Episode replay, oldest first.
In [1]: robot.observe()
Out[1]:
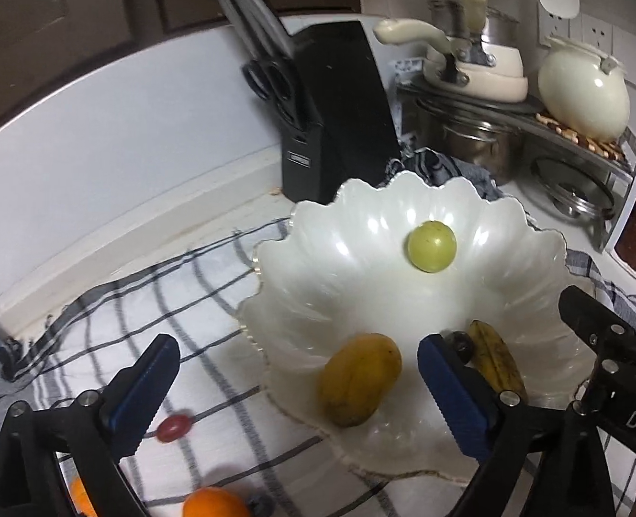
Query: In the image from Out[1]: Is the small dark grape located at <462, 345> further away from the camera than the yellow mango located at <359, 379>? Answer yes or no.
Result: Yes.
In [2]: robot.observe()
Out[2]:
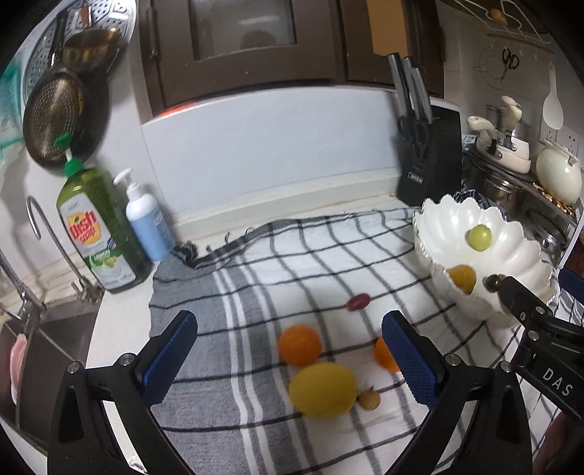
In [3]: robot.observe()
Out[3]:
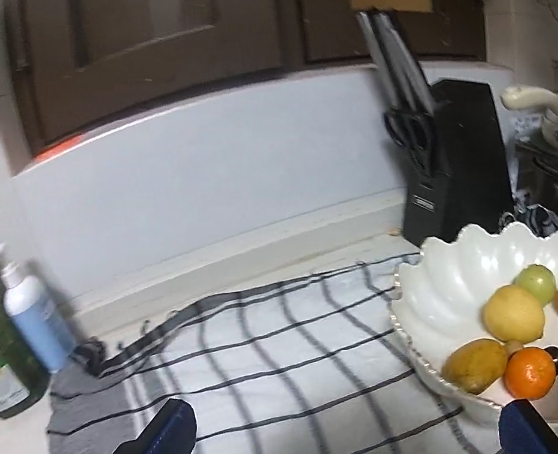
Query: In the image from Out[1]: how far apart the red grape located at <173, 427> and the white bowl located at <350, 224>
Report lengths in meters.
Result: 0.246 m.
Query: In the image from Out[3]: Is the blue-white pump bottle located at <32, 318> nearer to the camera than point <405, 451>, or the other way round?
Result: Point <405, 451>.
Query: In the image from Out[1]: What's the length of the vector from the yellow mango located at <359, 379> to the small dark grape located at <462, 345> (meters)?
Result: 0.089 m.
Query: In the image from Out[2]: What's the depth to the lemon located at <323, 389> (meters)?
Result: 0.160 m.
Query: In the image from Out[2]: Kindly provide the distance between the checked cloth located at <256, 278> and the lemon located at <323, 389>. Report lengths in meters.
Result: 0.205 m.
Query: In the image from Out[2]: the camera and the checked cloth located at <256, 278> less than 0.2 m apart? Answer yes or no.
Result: No.
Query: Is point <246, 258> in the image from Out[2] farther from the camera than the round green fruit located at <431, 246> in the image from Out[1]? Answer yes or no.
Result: Yes.
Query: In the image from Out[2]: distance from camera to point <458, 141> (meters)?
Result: 0.335 m.
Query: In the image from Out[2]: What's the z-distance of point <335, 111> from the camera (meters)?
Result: 0.370 m.
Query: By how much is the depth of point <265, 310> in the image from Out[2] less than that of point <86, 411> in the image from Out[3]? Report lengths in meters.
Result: 0.054 m.
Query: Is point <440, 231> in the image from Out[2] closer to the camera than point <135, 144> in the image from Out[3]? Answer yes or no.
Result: Yes.
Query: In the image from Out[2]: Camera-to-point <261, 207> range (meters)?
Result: 0.437 m.
